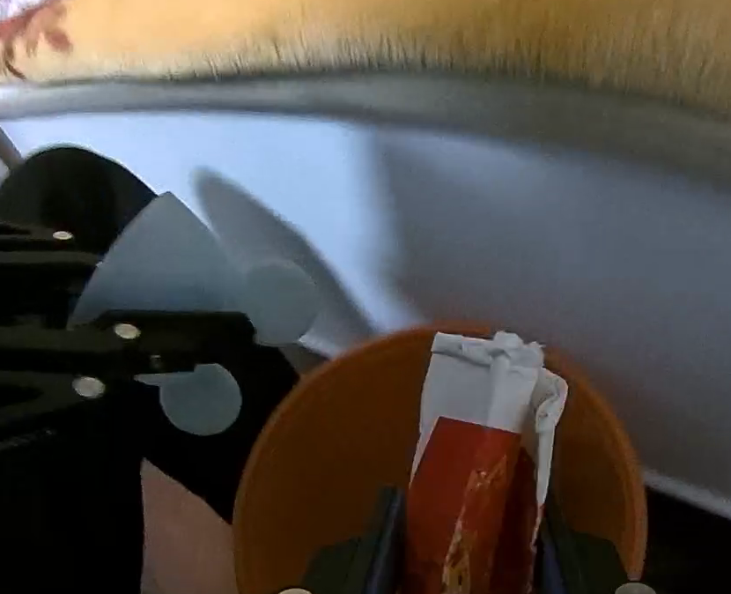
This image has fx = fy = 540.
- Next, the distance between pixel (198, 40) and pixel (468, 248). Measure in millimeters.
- 185 mm
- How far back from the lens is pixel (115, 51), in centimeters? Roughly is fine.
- 27 cm
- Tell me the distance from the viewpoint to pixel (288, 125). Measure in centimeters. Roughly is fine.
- 31 cm
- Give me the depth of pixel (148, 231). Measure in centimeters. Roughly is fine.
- 16 cm
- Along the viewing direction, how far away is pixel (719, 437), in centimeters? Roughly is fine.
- 29 cm
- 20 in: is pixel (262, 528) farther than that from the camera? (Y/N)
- N
